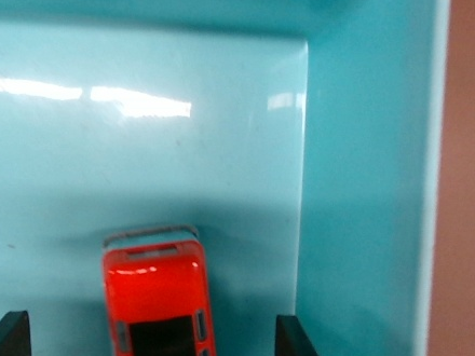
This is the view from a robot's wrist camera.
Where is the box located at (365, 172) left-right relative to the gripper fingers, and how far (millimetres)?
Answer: 87 millimetres to the right
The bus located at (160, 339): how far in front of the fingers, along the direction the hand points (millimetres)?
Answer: 16 millimetres
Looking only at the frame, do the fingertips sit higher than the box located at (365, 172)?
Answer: no
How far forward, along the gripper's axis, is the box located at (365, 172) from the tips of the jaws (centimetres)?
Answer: 1.7 centimetres
